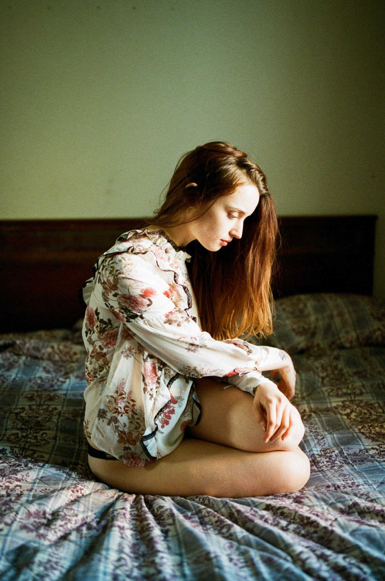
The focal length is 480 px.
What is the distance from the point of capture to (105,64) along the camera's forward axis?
2201 millimetres

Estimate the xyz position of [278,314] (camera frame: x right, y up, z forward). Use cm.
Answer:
(37, -10, 208)

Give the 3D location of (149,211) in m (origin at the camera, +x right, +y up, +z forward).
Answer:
(-0.21, 0.38, 2.36)

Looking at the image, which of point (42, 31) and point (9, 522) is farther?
point (42, 31)

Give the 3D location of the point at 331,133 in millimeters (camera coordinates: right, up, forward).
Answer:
(683, 770, 2383)

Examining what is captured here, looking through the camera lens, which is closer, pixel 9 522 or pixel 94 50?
pixel 9 522

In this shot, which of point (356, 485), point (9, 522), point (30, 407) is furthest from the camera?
point (30, 407)

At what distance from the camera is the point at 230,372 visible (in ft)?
3.39

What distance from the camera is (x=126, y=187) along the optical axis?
2314mm

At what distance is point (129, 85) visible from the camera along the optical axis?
2.23 meters

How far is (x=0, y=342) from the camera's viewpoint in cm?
195

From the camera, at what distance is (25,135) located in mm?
2230

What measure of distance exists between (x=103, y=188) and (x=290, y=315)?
105 centimetres

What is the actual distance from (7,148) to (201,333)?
5.47 feet

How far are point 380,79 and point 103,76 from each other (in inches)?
52.3

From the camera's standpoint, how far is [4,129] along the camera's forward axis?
2.21m

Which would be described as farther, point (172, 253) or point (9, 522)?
point (172, 253)

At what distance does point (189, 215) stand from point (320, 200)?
4.92 ft

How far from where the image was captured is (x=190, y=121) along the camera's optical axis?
7.52 feet

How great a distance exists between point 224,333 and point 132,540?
65 centimetres

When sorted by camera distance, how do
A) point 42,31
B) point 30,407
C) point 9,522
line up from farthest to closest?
point 42,31, point 30,407, point 9,522

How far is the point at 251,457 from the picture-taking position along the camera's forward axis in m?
1.00

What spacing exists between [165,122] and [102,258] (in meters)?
1.44
